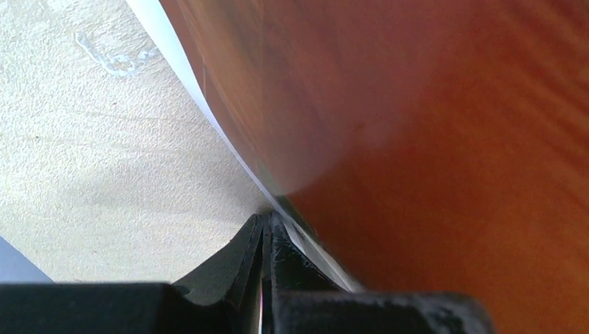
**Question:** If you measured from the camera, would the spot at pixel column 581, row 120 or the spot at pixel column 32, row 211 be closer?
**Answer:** spot at pixel column 581, row 120

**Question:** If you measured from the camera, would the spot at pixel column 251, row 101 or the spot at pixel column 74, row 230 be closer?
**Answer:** spot at pixel column 251, row 101

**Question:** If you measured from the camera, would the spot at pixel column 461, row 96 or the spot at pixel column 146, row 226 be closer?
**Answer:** spot at pixel column 461, row 96

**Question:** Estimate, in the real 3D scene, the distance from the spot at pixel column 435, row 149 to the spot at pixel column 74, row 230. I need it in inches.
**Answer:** 6.3

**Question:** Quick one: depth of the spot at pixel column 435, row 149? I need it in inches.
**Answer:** 4.2

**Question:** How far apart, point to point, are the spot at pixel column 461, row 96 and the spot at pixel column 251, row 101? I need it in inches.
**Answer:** 2.4

